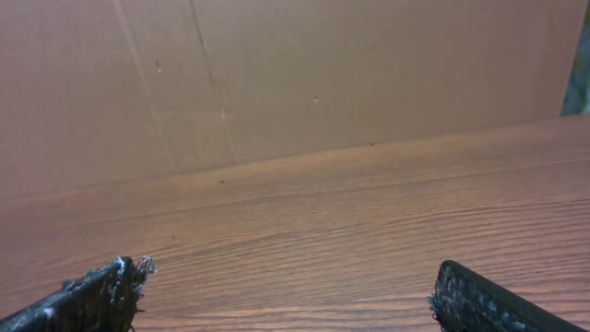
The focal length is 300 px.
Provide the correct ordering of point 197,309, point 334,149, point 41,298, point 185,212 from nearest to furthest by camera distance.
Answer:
point 197,309 < point 41,298 < point 185,212 < point 334,149

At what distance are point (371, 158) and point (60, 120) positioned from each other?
65.1cm

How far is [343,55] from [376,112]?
129 mm

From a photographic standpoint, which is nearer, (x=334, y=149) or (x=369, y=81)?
(x=369, y=81)

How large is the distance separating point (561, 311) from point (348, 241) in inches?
7.91

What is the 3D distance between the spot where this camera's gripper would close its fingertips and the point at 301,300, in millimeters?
236

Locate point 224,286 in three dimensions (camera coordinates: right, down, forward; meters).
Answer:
(-0.078, 0.140, 0.342)

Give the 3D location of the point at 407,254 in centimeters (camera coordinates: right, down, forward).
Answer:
(13.0, 10.1, 33.7)

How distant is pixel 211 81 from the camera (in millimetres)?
585

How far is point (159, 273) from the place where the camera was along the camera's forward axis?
382mm

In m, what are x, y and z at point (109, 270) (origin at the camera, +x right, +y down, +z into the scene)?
(-0.049, 0.028, 0.079)

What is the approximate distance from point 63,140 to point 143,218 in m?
0.315

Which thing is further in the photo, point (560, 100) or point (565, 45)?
point (560, 100)

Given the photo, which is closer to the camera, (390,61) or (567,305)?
(567,305)

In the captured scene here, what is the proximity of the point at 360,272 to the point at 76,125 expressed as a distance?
65.1 centimetres

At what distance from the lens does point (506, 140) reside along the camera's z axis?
531 mm

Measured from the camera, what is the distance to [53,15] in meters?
0.545

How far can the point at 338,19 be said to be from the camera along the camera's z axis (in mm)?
529

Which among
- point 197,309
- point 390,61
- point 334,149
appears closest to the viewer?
point 197,309

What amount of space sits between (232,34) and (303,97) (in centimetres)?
17.5

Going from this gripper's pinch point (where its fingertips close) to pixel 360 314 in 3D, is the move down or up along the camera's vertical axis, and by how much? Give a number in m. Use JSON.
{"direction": "down", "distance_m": 0.106}

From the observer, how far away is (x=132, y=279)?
0.291 ft

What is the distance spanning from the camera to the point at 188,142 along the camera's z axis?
641 millimetres

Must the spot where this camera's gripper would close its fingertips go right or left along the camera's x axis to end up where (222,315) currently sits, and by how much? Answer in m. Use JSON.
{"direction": "left", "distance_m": 0.072}

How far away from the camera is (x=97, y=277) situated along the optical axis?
0.244 feet

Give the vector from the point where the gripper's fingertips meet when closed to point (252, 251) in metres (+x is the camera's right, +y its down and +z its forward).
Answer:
(-0.052, 0.078, 0.293)

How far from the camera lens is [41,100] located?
61.5cm
